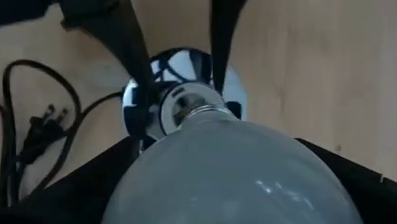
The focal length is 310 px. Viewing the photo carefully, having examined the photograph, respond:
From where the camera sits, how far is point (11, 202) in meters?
0.240

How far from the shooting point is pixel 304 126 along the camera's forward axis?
0.267 metres

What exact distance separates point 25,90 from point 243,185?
0.771ft

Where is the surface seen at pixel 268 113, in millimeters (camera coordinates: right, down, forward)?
(58, 0, 263)

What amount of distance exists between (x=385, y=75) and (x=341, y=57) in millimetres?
43

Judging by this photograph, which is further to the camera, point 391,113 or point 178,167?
point 391,113

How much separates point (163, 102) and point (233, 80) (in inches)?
2.65

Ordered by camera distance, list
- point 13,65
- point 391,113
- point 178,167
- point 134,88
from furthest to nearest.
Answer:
point 391,113, point 13,65, point 134,88, point 178,167

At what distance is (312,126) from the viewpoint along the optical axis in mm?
268

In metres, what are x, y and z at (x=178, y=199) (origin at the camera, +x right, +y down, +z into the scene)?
(-0.004, 0.017, 0.061)

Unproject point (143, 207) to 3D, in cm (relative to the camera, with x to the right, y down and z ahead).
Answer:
(-1.1, 1.9, 6.3)

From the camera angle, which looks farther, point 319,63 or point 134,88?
point 319,63

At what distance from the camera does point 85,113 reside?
246 mm

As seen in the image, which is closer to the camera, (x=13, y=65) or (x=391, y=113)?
(x=13, y=65)

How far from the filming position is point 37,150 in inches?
9.54

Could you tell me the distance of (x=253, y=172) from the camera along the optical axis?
0.208ft

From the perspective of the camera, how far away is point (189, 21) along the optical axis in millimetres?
253

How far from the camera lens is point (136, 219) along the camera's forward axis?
0.062 m

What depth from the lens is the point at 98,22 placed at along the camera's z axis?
6.13 inches

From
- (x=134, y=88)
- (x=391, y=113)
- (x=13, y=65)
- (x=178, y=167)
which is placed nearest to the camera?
(x=178, y=167)

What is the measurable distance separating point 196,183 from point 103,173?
1.07 inches

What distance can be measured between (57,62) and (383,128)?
0.283 m

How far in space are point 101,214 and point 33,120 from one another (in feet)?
0.668
